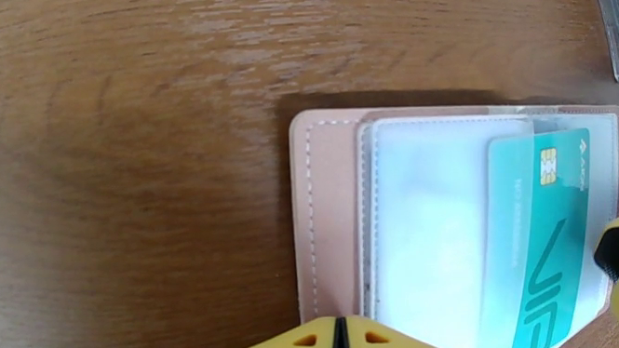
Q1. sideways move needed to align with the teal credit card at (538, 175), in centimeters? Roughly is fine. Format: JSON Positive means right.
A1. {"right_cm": 6}

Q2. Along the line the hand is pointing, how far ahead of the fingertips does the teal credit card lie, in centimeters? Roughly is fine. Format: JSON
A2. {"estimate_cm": 3}

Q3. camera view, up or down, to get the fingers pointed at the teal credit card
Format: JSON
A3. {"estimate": "up"}

